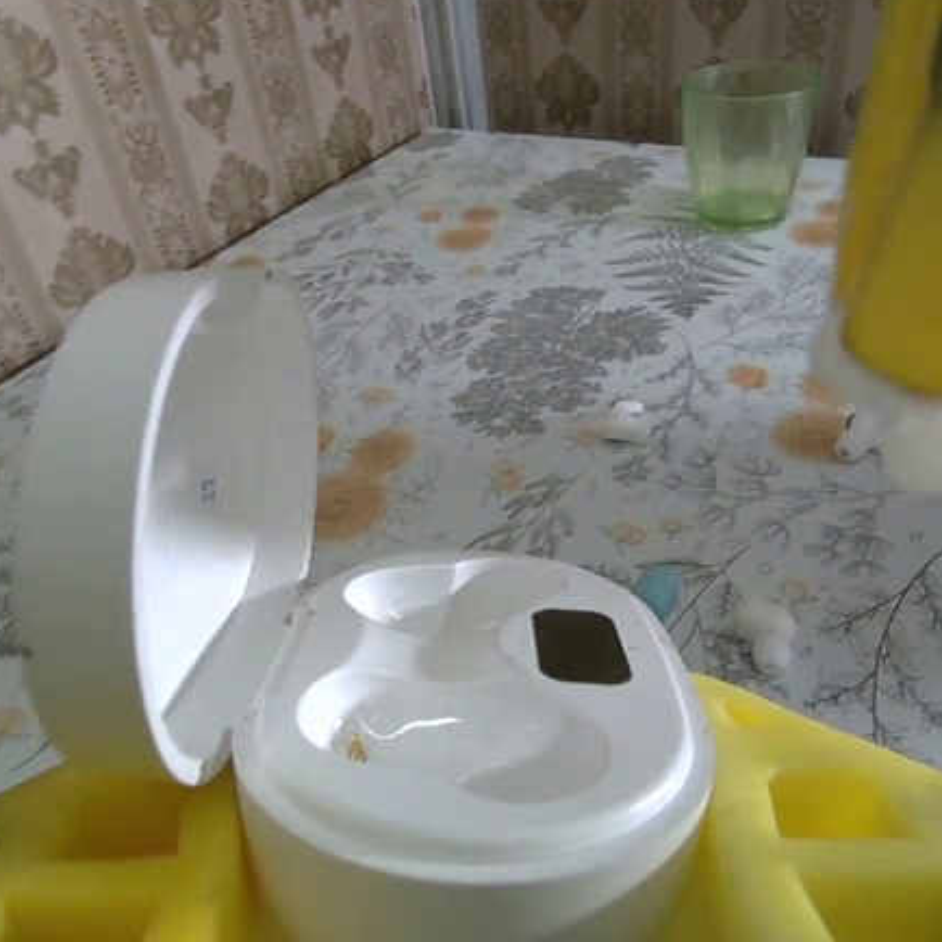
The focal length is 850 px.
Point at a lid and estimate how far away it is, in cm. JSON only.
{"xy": [168, 469], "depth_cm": 7.9}
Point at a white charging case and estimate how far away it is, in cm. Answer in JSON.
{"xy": [467, 736], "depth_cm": 6.6}
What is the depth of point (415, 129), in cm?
83.2
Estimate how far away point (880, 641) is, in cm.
29.1
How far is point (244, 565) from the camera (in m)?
0.095
